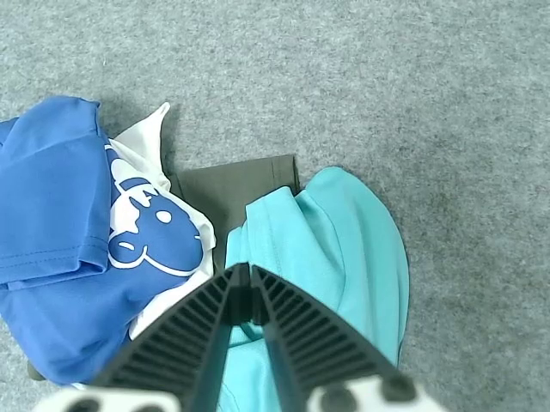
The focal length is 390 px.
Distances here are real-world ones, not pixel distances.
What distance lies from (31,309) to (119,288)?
0.046 m

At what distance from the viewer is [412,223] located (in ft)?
0.963

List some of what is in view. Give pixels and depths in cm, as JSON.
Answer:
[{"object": "blue shirt", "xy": [60, 196], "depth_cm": 23.8}, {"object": "dark olive shirt", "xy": [236, 185], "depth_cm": 30.1}, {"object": "teal shirt", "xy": [345, 248], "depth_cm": 27.0}]

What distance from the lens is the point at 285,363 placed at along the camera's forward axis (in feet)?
0.282

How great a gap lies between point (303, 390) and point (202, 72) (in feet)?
0.960

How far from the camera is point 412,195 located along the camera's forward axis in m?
0.296

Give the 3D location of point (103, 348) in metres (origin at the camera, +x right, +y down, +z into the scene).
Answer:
(-0.098, 0.089, 0.236)

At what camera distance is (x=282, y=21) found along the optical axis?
0.326 m

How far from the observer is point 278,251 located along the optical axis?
0.863ft

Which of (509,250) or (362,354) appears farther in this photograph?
(509,250)

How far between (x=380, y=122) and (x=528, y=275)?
15.4 cm

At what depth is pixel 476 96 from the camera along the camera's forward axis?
0.986 feet

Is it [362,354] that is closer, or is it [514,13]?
[362,354]

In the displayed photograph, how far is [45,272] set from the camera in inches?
8.50

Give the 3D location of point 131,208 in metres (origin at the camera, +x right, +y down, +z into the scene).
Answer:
(-0.086, 0.004, 0.250)

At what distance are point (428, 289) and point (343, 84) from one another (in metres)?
0.170

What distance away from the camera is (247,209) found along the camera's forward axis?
0.937ft
